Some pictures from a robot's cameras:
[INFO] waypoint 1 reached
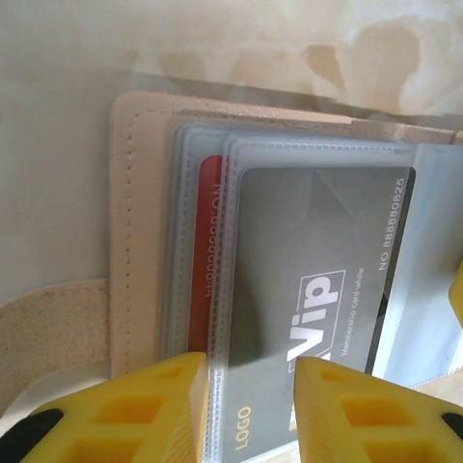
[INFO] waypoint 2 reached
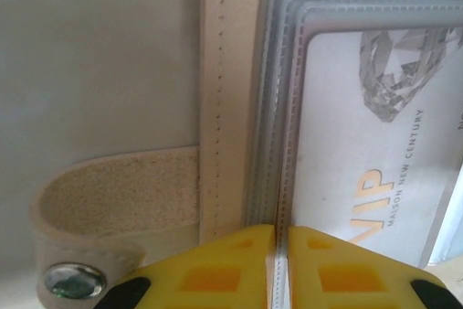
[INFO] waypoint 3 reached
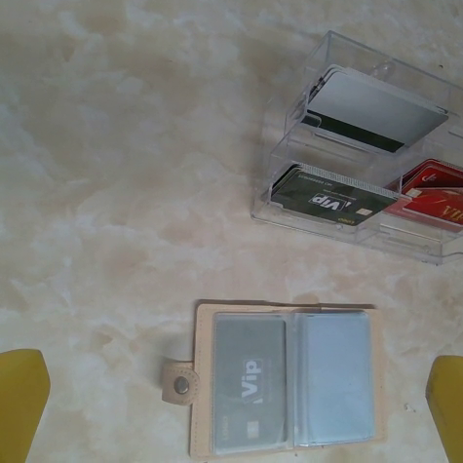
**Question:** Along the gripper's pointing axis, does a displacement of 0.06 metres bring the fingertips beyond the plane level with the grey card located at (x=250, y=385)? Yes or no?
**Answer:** no

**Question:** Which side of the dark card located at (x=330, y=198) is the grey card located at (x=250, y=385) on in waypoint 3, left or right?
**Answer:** left

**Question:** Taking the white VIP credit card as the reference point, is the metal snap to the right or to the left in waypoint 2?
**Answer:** left

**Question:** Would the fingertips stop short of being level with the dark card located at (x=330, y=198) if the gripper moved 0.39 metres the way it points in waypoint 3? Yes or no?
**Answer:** no

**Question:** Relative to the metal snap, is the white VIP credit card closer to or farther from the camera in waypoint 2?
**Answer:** farther

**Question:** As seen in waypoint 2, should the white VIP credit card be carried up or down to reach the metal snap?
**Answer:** down

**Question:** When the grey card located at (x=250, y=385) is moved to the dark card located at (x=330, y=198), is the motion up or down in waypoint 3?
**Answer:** up

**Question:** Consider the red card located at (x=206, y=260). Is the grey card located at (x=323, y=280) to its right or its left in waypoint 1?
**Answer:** right

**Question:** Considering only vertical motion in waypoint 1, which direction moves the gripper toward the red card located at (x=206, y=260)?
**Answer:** up

